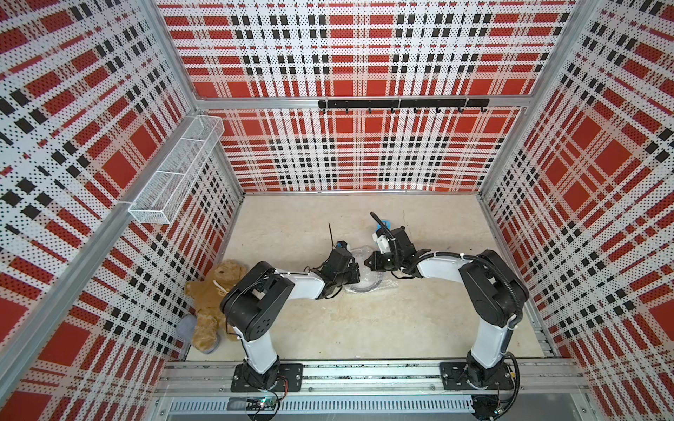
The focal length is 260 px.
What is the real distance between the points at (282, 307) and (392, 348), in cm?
45.5
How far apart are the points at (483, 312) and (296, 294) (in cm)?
39.8
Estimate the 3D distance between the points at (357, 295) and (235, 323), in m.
0.50
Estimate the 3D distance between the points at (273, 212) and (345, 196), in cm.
34.6
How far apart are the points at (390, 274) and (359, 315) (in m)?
0.18
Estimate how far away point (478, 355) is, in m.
0.64
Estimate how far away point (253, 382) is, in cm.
68.9
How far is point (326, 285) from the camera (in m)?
0.69
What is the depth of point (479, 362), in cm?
64.0
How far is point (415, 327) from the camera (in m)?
0.85
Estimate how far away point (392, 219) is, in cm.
113.3
